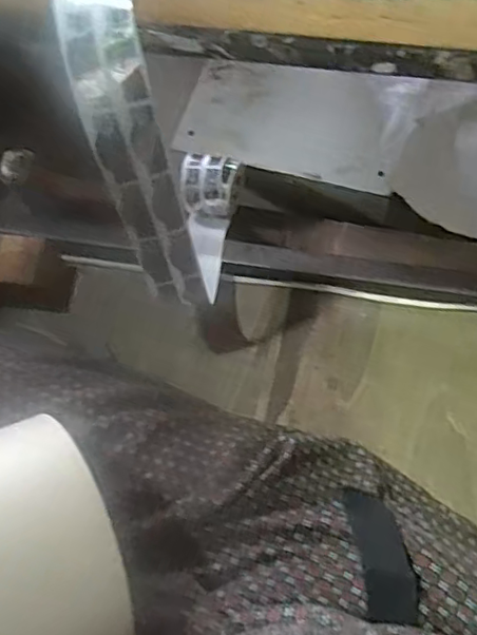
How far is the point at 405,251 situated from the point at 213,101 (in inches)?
17.17

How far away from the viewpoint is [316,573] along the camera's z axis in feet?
1.32

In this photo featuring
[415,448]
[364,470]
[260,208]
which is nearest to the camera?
[364,470]

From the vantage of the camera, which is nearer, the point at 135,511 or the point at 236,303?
the point at 135,511

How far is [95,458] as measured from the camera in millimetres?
441

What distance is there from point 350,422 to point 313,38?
57.8 centimetres

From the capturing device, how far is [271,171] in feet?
3.44

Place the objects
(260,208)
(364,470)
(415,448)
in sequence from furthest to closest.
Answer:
(260,208) > (415,448) > (364,470)

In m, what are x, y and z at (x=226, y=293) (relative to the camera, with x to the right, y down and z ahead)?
(-0.018, -0.039, 0.982)

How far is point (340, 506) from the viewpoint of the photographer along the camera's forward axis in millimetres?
440

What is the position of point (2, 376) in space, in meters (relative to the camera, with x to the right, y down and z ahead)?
(-0.175, 0.042, 0.481)

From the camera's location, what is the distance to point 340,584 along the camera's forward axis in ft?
1.29

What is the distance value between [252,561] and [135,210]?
1.288 ft

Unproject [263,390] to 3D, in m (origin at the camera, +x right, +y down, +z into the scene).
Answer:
(0.038, 0.109, 0.949)

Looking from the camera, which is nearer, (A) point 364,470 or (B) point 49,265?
(A) point 364,470

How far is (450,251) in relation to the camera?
3.238 ft

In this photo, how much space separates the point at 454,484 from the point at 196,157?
626mm

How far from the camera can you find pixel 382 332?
0.95 meters

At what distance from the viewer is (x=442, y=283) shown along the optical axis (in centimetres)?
99.5

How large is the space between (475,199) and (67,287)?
64.7 cm

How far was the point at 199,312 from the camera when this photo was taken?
990 millimetres

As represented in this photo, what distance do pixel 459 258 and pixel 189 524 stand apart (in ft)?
2.36

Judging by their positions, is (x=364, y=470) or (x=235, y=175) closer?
(x=364, y=470)
